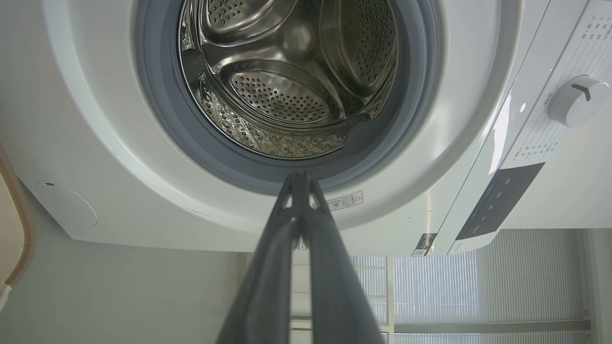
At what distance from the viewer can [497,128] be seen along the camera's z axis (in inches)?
10.84

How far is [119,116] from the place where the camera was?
0.303 meters

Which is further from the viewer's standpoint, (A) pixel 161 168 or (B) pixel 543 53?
(A) pixel 161 168

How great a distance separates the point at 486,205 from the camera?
0.355 m

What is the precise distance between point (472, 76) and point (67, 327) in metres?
0.843

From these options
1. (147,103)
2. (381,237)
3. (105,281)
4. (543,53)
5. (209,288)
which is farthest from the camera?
(209,288)

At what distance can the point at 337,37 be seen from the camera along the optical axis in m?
0.574

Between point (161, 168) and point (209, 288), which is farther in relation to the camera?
point (209, 288)

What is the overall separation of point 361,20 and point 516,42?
0.395 m

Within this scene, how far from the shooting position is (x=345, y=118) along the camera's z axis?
70.0cm

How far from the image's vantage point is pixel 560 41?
221 mm

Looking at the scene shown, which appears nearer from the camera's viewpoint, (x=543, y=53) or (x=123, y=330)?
(x=543, y=53)

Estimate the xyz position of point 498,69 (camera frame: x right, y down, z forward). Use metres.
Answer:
(0.204, -0.100, 0.240)

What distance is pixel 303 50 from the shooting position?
1.993ft

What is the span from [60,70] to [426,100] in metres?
0.423

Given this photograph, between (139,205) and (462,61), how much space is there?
0.489 m

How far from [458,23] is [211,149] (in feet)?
1.111

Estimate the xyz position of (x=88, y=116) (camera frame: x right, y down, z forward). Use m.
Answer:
(-0.274, -0.060, 0.286)

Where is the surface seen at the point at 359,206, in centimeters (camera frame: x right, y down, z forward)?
(8.7, 6.7, 37.7)

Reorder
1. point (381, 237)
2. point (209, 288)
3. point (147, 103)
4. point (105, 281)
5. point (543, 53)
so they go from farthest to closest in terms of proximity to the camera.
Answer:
point (209, 288) → point (105, 281) → point (381, 237) → point (147, 103) → point (543, 53)

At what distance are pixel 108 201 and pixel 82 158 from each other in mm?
86

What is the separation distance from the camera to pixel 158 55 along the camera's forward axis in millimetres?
261

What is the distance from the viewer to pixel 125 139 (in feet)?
1.053
